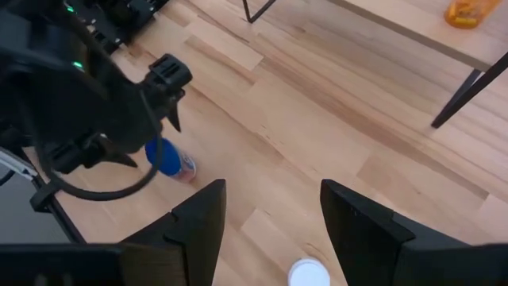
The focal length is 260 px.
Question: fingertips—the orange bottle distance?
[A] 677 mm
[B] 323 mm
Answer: B

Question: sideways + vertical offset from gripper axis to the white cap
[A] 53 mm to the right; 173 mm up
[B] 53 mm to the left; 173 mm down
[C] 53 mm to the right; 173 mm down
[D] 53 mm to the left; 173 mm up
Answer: C

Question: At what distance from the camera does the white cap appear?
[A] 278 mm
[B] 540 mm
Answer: A

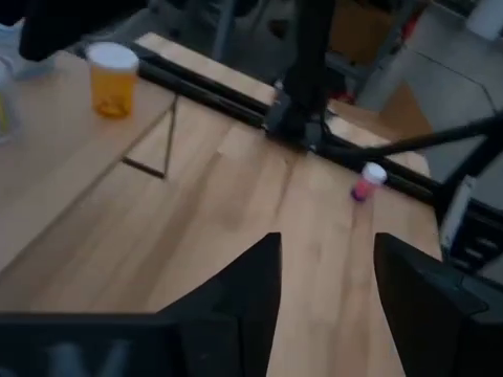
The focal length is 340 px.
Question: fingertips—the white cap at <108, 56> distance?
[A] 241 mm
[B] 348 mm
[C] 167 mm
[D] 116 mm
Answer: B

